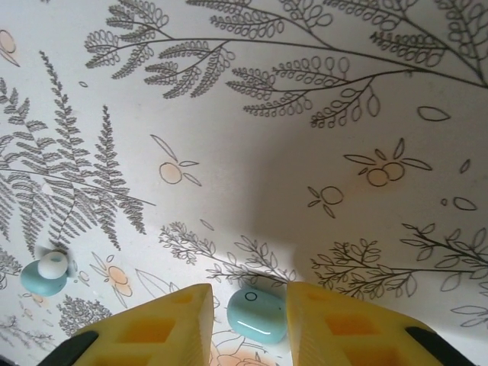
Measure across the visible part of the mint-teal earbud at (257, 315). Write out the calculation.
True size ≈ 1.5 cm
Edge pixels: (249, 337), (266, 293)
Size in the image = √((266 - 249)² + (337 - 293)²) = 47 px
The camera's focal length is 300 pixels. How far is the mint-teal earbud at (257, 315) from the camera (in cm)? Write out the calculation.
Depth = focal length · true size / size in the image = 300 · 1.5 / 47 = 9.6 cm
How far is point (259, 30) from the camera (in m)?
0.071
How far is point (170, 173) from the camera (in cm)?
9.9
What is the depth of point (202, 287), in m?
0.085
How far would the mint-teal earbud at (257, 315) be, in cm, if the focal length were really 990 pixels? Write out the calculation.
Depth = focal length · true size / size in the image = 990 · 1.5 / 47 = 31.6 cm
